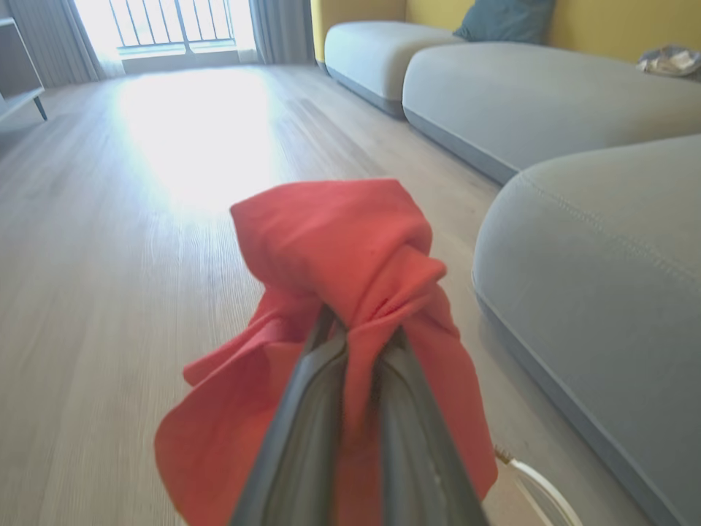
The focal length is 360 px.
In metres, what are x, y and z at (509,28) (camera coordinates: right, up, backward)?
(0.631, 0.934, -1.348)

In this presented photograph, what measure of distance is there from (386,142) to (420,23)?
3.959ft

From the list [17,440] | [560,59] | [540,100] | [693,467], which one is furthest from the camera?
[560,59]

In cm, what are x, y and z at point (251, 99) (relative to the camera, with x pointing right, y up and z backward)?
(-56.9, 93.9, -205.3)

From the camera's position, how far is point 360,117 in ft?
5.723

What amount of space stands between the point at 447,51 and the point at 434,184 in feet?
1.794

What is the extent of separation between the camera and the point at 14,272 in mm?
898

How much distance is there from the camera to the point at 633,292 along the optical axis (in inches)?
14.14

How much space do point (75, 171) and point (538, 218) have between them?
1.588 metres

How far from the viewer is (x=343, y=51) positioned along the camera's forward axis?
6.613 ft

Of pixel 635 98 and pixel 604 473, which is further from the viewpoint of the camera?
pixel 635 98

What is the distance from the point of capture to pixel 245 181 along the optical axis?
4.059ft

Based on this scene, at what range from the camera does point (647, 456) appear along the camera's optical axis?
1.212 ft

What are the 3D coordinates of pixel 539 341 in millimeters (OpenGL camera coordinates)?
(271, -113, -501)

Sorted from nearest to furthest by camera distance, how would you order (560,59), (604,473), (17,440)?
(604,473) → (17,440) → (560,59)

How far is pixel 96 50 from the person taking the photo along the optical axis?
2440 millimetres

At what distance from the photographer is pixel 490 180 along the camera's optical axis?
1.196m

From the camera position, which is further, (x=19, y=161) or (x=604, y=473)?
(x=19, y=161)

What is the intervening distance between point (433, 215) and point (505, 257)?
1.670 ft

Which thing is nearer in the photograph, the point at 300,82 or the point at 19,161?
the point at 19,161

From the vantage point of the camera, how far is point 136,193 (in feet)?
3.911

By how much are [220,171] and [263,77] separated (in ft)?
5.109

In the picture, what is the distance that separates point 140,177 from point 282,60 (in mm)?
2142
